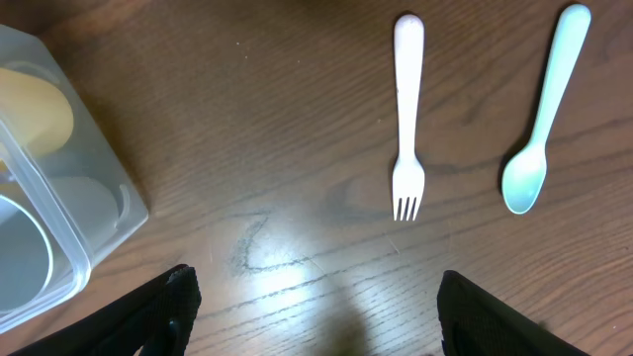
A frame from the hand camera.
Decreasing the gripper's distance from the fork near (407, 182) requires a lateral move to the right.
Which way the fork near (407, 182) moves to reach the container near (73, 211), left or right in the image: left.
